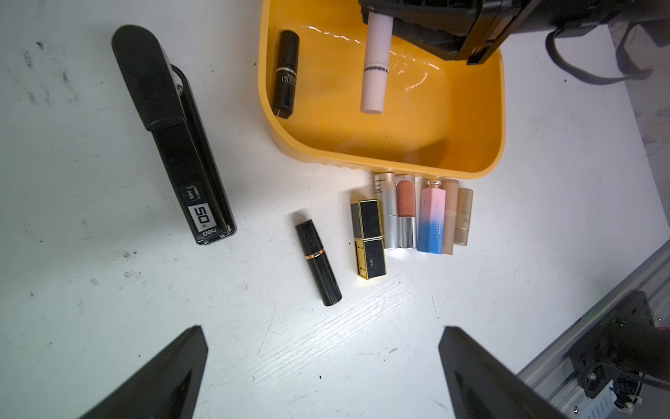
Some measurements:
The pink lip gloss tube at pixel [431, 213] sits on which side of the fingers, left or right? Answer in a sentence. To center on the pink lip gloss tube at pixel [431, 213], the arm must translate right.
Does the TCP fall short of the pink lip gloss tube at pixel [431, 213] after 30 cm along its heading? no
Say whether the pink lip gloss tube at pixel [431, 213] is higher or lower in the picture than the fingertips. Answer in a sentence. In the picture, the pink lip gloss tube at pixel [431, 213] appears higher than the fingertips.
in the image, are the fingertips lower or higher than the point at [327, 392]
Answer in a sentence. The fingertips are higher in the image.
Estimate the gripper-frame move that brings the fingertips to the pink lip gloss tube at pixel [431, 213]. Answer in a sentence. Go 11.4 cm to the right, 3.8 cm down and 17.0 cm forward.
